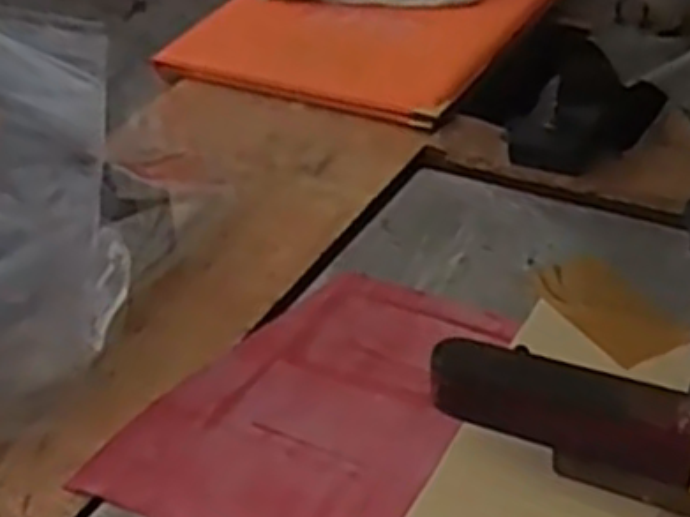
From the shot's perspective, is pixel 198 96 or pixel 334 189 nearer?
pixel 334 189

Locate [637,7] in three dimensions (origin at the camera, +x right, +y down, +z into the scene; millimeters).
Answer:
(217, -184, 775)

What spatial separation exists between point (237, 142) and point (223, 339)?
19.6 cm

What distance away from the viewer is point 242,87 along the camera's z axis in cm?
81.5

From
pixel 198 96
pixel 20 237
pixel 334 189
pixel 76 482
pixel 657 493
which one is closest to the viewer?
pixel 657 493

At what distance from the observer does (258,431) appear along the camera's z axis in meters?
0.526

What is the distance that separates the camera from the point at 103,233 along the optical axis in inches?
23.06

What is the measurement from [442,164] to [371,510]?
0.293 m

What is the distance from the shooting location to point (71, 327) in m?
0.560

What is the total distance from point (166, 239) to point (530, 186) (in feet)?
0.748

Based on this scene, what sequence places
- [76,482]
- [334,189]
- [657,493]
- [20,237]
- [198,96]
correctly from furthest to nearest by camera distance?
[198,96]
[334,189]
[20,237]
[76,482]
[657,493]

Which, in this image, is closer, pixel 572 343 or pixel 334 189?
pixel 572 343

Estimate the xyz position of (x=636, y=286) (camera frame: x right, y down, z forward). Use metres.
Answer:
(0.164, 0.015, 0.577)

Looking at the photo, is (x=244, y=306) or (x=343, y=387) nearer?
(x=343, y=387)

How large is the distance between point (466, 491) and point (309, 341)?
0.140 meters

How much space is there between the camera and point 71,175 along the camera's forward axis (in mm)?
619

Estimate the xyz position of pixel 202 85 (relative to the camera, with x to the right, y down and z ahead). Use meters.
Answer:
(-0.102, -0.126, 0.830)

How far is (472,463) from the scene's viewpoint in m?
0.489

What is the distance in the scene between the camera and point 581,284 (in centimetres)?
58.7

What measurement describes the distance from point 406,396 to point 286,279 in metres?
0.128

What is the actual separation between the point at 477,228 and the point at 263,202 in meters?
0.144

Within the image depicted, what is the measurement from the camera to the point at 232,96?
2.652 ft

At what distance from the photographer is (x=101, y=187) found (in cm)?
61.5
